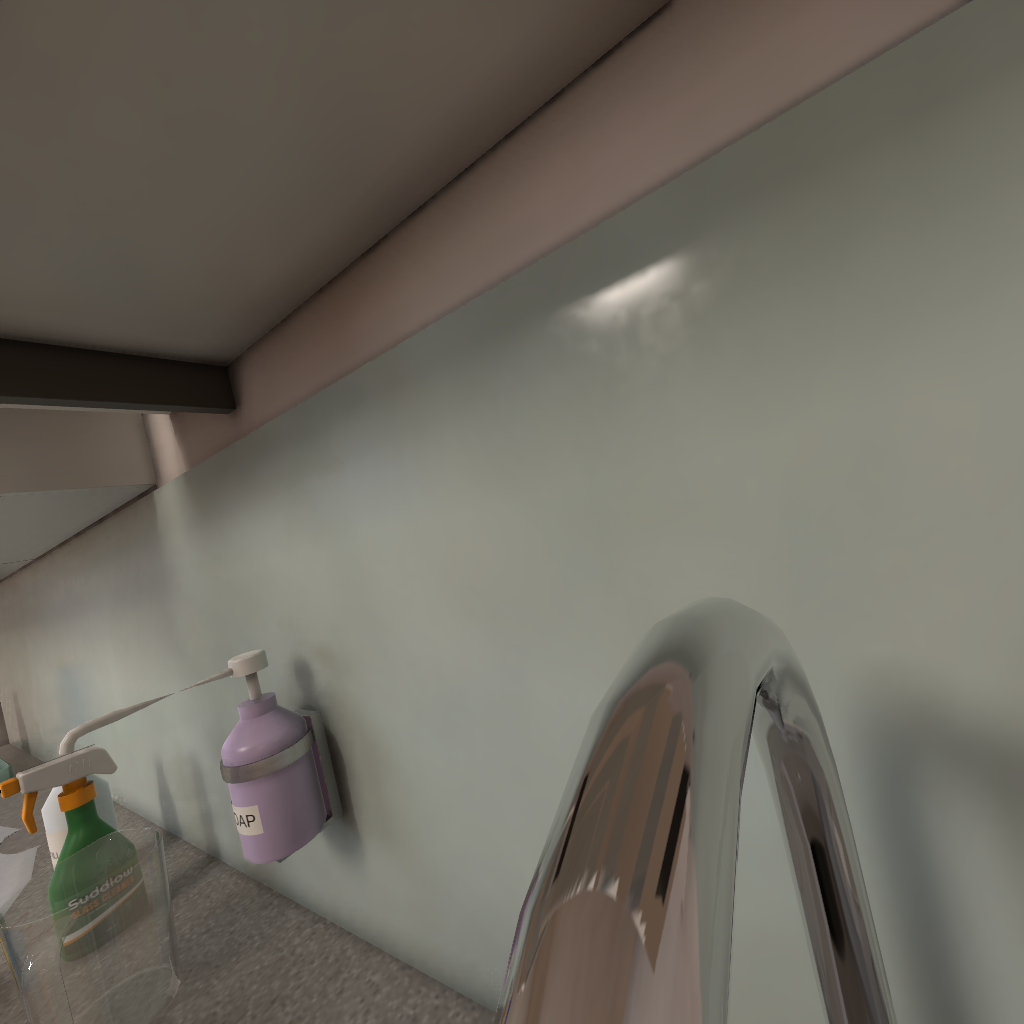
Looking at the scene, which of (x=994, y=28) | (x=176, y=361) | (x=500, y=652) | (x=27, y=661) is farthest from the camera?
(x=27, y=661)

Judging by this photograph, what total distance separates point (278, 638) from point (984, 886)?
538 mm

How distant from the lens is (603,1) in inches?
8.46

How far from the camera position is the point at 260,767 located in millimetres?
401

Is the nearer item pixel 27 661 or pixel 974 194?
pixel 974 194

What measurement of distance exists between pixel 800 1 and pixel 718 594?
0.263 m

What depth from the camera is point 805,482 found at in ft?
0.689

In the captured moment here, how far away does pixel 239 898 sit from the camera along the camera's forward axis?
0.574 m

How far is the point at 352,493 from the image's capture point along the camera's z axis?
392mm

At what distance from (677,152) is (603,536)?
19.9cm

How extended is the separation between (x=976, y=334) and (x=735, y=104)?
0.481ft

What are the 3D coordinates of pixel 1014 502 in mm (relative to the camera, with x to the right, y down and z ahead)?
(189, -4, 174)

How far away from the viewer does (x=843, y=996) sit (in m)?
0.159

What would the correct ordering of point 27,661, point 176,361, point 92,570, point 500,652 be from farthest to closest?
point 27,661 > point 92,570 > point 176,361 > point 500,652

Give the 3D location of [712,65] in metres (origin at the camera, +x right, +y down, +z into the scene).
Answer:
(0.094, -0.210, 0.217)

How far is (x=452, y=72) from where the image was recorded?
0.761 ft

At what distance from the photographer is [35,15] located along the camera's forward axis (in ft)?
0.570

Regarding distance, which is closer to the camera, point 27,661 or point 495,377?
point 495,377

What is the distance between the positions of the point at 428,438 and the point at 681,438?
0.178 m

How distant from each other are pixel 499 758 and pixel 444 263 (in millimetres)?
353

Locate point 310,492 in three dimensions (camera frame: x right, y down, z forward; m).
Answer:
(-0.186, -0.018, 0.426)

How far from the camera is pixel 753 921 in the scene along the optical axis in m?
0.248

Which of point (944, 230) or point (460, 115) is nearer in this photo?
point (944, 230)
